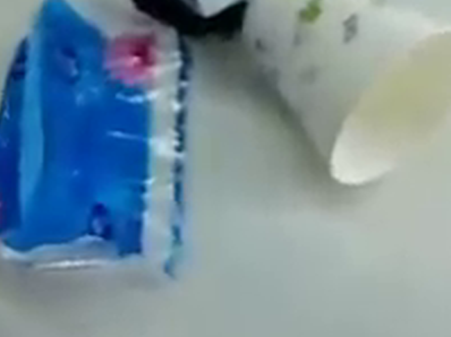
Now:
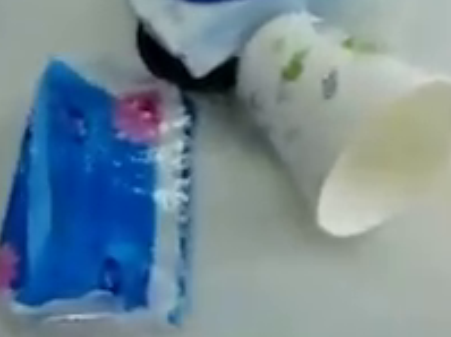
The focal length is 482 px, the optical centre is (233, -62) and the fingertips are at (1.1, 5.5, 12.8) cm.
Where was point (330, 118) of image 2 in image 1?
[351, 59]
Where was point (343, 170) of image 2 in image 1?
[359, 113]
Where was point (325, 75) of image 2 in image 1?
[345, 19]
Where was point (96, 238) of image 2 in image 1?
[86, 181]
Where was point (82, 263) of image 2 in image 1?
[71, 207]
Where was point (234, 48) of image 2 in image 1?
out of view
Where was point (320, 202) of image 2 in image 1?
[335, 146]
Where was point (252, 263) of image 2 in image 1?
[251, 210]
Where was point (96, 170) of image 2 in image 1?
[88, 111]
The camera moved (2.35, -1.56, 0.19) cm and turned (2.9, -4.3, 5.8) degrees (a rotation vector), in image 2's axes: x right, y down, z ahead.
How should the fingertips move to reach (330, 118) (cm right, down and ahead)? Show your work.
In image 1: (351, 59)
Lens distortion: large, but it mostly cancels out here
Corrected for the turn = (351, 59) rotated by (-2.9, 4.3, -5.8) degrees = (405, 73)
Disparity in x = 405 - 330 = 75 px
Pixels from centre = 405 - 233 = 172 px
Depth = (focal length · move right - pixels from centre · move ahead) / disparity = (482 · 2.35 - 172 · 0.19) / 75 = (1132.7 - 32.68) / 75 = 1100.02 / 75 = 14.7 cm
Right of the camera ≈ 3.2 cm
Down from the camera ≈ 5.9 cm
Offset = (right, down, depth) - fingertips = (3.2, 5.9, 14.7) - (1.1, 5.5, 12.8) = (2.1, 0.4, 1.9) cm
Between the fingers? no
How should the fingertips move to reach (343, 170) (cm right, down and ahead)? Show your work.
In image 1: (359, 113)
Lens distortion: large, but it mostly cancels out here
Corrected for the turn = (359, 113) rotated by (-2.9, 4.3, -5.8) degrees = (421, 130)
Disparity in x = 421 - 343 = 78 px
Pixels from centre = 421 - 233 = 188 px
Depth = (focal length · move right - pixels from centre · move ahead) / disparity = (482 · 2.35 - 188 · 0.19) / 78 = (1132.7 - 35.72) / 78 = 1096.98 / 78 = 14.1 cm
Right of the camera ≈ 3.6 cm
Down from the camera ≈ 7.6 cm
Offset = (right, down, depth) - fingertips = (3.6, 7.6, 14.1) - (1.1, 5.5, 12.8) = (2.5, 2.1, 1.3) cm
Between the fingers? no
